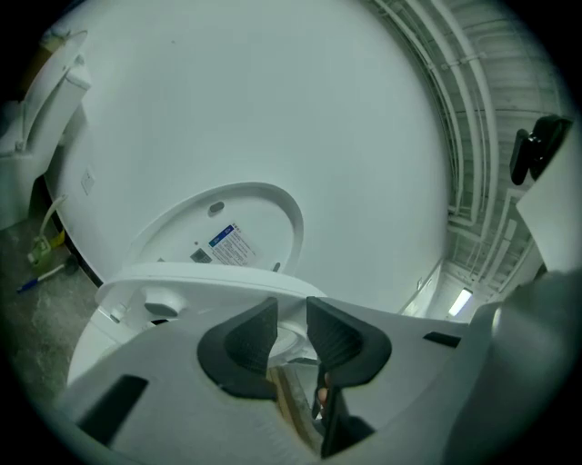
- the point at column 296, row 231 distance from lens: 45.2 centimetres.
- distance from camera to the point at column 314, row 279: 57.6 centimetres.
- distance from the point at column 215, row 195 to the point at column 339, row 120: 48.0 centimetres.
- the point at column 346, row 166 distance to camera: 46.5 centimetres.
- more remote of the point at column 215, row 195 and the point at column 339, row 120: The point at column 339, row 120.
- the point at column 294, row 129 depth (from camera): 35.7 centimetres.
- depth of the point at column 235, row 113: 28.8 centimetres.
